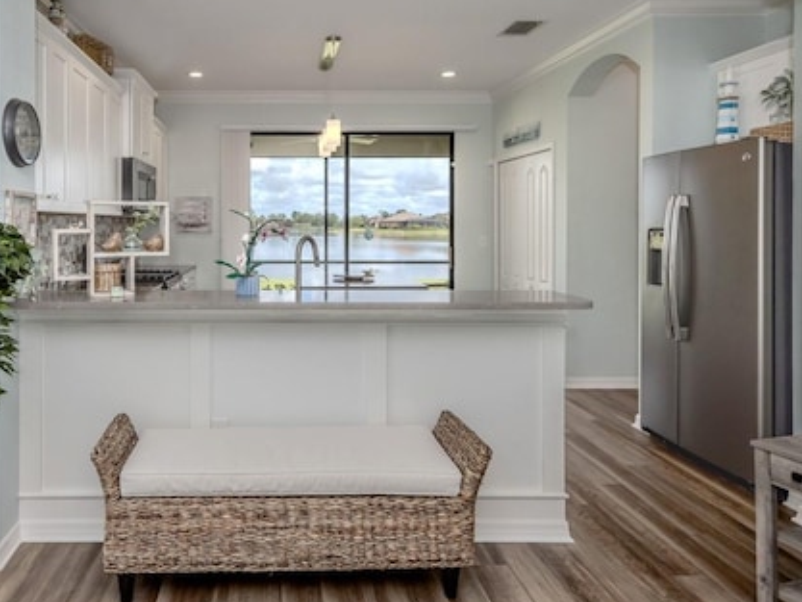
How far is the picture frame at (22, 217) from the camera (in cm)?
298.0
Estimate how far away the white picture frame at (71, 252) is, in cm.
432.0
